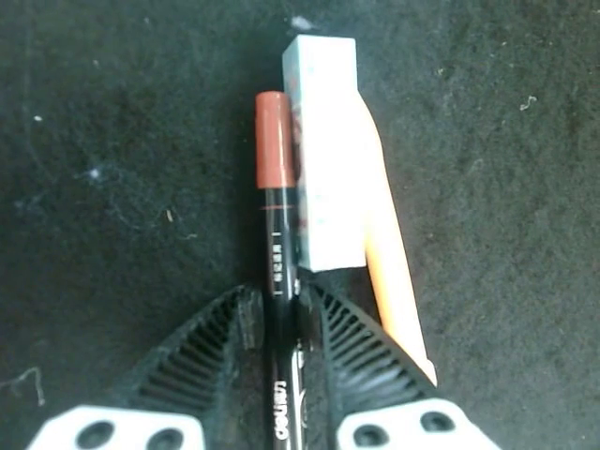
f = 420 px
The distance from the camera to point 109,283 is 128 mm.
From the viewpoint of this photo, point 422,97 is 158 mm away.
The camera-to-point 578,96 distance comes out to 180 mm.
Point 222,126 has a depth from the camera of 137 mm.
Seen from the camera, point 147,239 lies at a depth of 131 mm.
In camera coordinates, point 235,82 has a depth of 138 mm.
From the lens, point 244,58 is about 139 mm away.
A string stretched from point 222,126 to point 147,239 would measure 43 mm.
